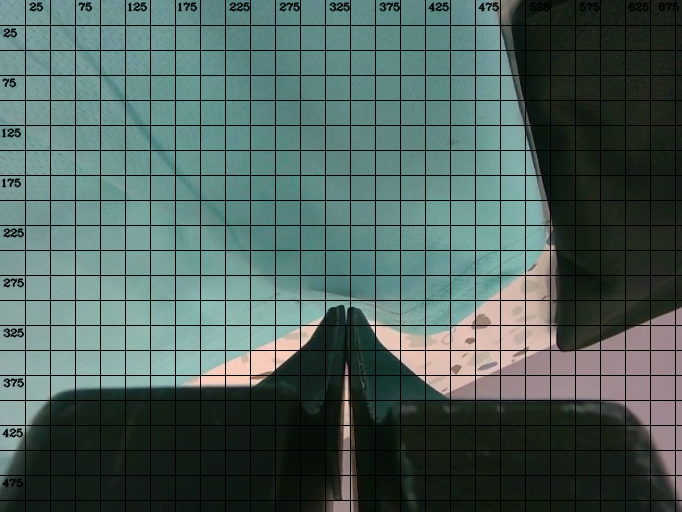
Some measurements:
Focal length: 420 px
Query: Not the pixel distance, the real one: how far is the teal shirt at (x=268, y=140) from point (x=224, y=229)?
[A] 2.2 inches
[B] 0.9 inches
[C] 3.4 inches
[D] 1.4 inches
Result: [D]
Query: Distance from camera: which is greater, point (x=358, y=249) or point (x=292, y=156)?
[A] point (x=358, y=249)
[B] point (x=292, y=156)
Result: [A]
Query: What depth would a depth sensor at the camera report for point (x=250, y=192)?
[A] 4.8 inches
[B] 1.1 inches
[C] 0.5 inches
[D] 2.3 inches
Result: [A]
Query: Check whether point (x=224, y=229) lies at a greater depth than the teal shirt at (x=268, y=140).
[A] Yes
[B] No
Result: [A]
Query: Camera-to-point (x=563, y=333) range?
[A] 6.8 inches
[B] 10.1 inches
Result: [B]
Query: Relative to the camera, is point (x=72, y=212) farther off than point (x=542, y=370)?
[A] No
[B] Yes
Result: [A]
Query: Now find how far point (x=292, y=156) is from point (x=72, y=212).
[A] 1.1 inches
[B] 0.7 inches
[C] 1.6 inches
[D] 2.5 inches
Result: [D]
